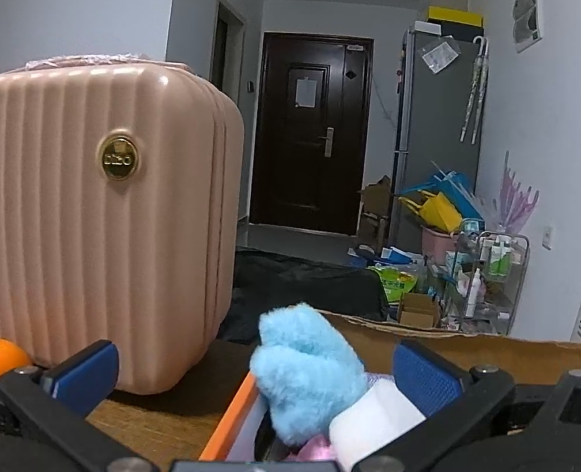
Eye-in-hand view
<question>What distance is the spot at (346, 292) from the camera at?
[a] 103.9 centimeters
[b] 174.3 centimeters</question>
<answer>a</answer>
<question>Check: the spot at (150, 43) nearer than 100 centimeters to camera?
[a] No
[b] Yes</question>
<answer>a</answer>
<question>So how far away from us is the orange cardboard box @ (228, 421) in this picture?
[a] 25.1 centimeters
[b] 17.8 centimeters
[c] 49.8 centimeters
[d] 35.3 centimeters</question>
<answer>b</answer>
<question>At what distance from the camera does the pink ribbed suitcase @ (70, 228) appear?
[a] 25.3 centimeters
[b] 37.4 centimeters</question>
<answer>a</answer>
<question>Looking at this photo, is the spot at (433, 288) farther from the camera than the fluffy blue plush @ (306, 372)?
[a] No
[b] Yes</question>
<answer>b</answer>
